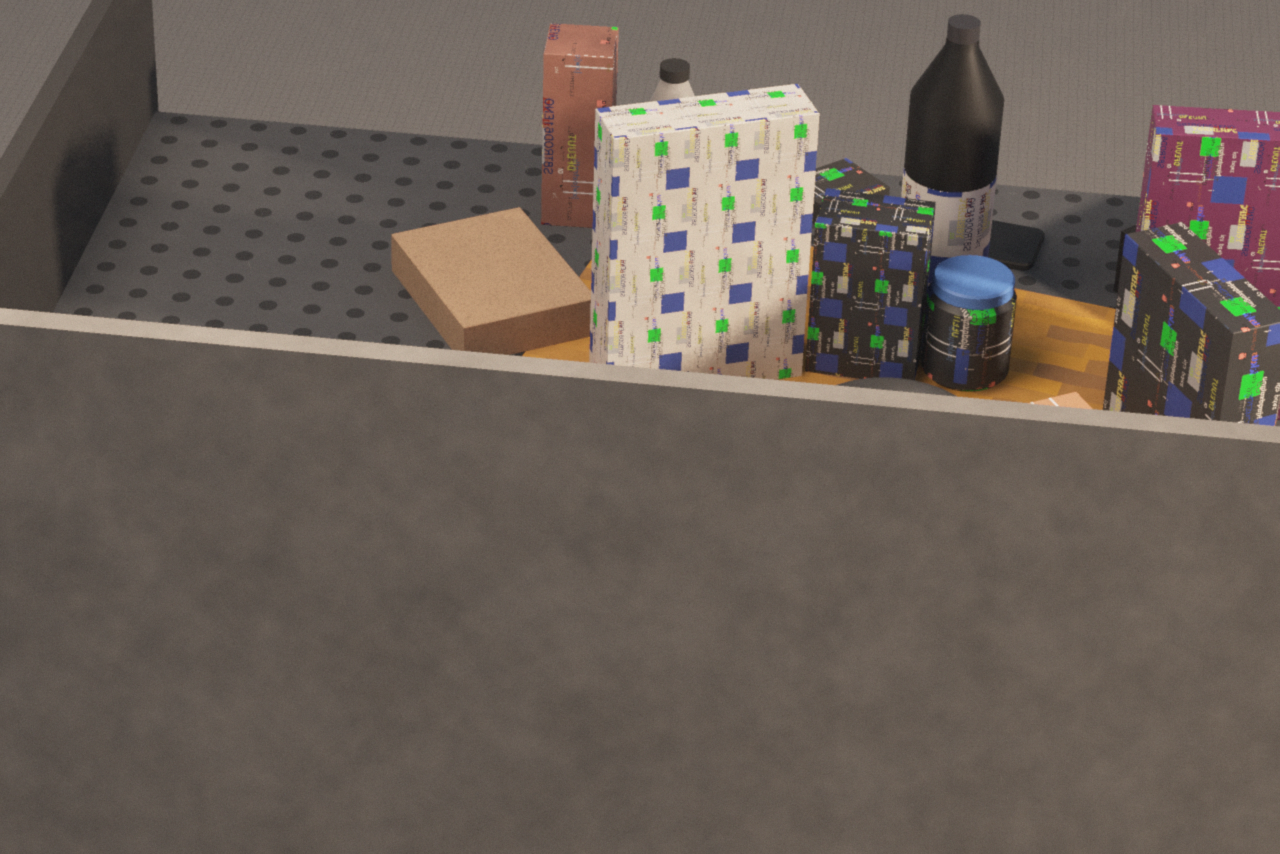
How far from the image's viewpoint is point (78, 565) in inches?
95.29

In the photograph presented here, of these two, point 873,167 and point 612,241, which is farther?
point 873,167

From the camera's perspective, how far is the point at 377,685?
2.45m

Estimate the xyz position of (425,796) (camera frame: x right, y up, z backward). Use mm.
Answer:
(-163, -280, -2504)

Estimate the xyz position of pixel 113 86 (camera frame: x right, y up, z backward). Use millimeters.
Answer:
(-527, 341, -3306)

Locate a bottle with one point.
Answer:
(955, 143)

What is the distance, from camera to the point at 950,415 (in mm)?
2253

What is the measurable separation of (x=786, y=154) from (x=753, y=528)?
2.328 feet

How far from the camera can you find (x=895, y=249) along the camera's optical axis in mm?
3018

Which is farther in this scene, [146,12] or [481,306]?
[146,12]

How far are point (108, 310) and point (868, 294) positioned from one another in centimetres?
73.0

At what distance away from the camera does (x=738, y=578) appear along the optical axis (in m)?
2.35

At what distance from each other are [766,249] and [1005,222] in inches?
16.30

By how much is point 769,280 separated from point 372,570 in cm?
75.3

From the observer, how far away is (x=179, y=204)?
3.33 meters

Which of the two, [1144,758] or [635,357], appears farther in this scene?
[635,357]

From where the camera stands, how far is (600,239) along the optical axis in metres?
2.99

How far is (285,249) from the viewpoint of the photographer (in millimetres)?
3267
